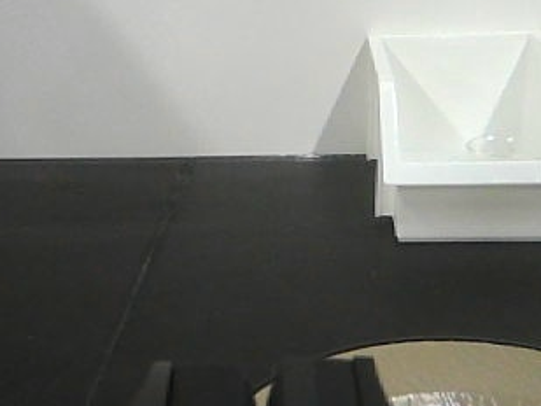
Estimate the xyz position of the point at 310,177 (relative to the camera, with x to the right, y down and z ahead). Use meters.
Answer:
(0.036, -0.022, 0.769)

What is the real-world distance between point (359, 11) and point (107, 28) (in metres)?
0.23

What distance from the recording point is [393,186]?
604 millimetres

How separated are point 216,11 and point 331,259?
0.975ft

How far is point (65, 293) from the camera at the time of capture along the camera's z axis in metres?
0.58

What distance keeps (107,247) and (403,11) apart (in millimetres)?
347

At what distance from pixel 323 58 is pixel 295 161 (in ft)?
0.33

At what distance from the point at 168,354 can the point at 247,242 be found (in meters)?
0.16

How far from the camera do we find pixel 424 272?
0.59 m

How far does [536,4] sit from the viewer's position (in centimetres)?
77.5

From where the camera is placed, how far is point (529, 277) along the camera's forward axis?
0.58 m

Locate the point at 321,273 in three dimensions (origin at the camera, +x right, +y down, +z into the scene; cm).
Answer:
(3.5, 4.9, 59.2)

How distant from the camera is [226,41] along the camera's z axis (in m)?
0.80

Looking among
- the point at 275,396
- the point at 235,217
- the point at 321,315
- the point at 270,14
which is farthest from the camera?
the point at 270,14

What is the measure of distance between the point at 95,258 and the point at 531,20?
0.44 metres

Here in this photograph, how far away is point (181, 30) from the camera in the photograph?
801mm

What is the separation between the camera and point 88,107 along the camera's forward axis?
0.83 meters

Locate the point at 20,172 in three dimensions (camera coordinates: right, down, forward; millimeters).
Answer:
(-237, -29, 815)

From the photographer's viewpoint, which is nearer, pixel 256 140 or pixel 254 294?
pixel 254 294

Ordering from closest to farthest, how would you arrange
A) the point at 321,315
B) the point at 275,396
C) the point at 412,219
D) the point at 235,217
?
the point at 275,396 → the point at 321,315 → the point at 412,219 → the point at 235,217

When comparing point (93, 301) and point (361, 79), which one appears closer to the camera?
point (93, 301)

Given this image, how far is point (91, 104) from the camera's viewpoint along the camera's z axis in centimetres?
83.2
